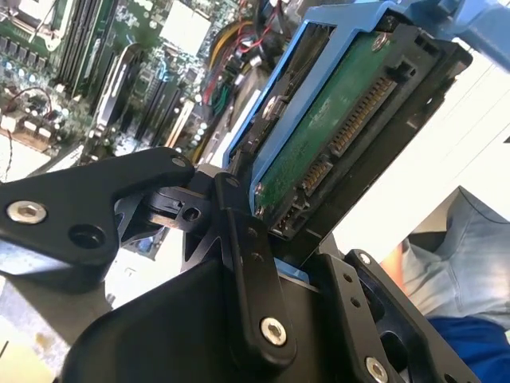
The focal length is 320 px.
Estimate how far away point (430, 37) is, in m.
0.08
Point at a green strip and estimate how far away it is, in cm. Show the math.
Pixel: (351, 79)
Edge pixels: (264, 208), (371, 49)
Size in pixels = sqrt((371 - 264)^2 + (208 - 49)^2) = 192 px
Physical size: about 6.2 cm
Distance from the camera = focal length * physical size / size in pixels = 320 * 6.2 / 192 = 10.3 cm
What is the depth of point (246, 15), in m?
0.31
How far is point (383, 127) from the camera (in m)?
0.09
